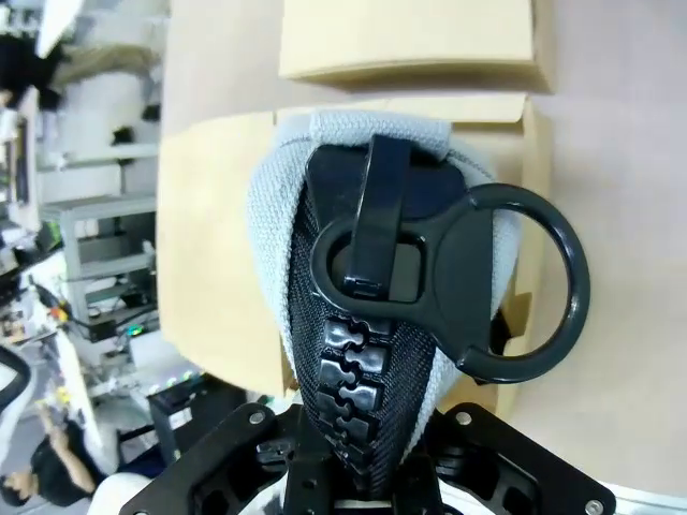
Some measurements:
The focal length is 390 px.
point (276,236) z-depth - 8.1 centimetres
point (102,176) minus point (238,17) depth - 211.7 centimetres
farther from camera (point (35,461) vs point (669,333)) - point (35,461)
estimated 3D distance, point (276,236) to point (356,273) - 2.1 centimetres
measured depth of point (224,119) - 30.6 centimetres
